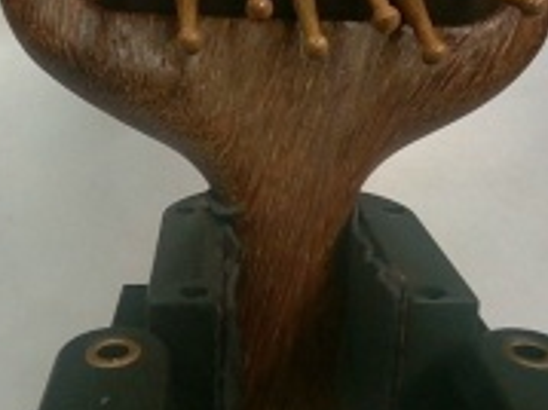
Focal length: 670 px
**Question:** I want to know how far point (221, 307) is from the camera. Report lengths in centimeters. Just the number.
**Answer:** 7.2

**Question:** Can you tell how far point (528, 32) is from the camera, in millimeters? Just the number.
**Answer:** 92

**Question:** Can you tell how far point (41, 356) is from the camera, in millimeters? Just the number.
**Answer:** 177

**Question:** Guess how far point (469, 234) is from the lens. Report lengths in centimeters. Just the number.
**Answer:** 22.5

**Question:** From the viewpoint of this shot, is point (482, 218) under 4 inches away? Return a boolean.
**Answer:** false

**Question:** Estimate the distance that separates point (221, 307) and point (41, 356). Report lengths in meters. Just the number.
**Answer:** 0.124

